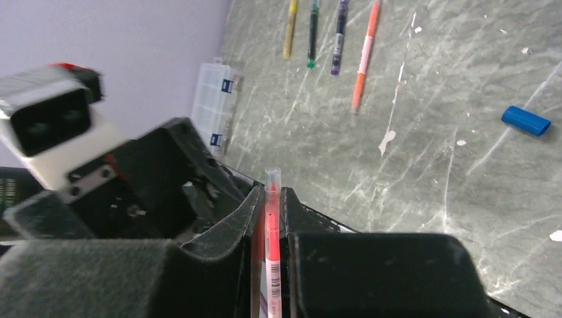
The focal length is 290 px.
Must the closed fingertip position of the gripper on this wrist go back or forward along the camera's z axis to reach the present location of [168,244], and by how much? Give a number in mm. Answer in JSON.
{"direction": "back", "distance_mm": 111}

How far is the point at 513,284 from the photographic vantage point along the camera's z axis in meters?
0.247

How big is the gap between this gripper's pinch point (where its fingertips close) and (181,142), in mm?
99

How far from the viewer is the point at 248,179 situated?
57.3 cm

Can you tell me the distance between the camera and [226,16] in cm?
70.7

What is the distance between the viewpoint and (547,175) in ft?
0.776

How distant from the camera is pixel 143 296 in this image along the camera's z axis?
0.106 feet

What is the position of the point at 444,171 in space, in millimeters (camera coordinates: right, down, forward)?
(164, 15, 297)

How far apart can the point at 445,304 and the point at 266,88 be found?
0.547 metres

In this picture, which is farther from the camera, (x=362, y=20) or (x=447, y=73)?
(x=362, y=20)

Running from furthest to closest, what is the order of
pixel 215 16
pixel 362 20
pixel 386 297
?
pixel 215 16 > pixel 362 20 > pixel 386 297

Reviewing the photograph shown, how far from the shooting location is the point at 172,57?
0.673 m

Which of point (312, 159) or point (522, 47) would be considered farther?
point (312, 159)

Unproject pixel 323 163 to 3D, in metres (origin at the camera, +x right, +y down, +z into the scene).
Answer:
(0.055, 0.008, 0.428)

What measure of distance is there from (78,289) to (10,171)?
0.822ft

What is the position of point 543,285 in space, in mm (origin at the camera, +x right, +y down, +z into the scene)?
(210, 104, 233)

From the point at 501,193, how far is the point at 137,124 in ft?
2.220

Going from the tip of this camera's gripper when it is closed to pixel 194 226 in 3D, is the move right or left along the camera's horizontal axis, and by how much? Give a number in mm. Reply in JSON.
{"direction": "left", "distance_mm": 66}

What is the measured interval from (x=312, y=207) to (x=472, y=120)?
0.785 feet

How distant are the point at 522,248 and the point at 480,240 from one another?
0.032 metres

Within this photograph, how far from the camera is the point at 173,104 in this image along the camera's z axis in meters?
0.698

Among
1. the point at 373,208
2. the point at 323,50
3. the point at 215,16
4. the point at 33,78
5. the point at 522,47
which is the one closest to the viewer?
the point at 33,78

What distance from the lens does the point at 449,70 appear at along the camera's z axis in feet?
0.989

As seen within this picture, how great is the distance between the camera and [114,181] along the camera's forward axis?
0.190 meters

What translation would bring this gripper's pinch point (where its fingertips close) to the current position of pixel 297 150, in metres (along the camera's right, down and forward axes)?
(0.024, -0.031, 0.324)

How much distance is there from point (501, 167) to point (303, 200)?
0.864ft

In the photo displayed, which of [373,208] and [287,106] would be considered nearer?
[373,208]
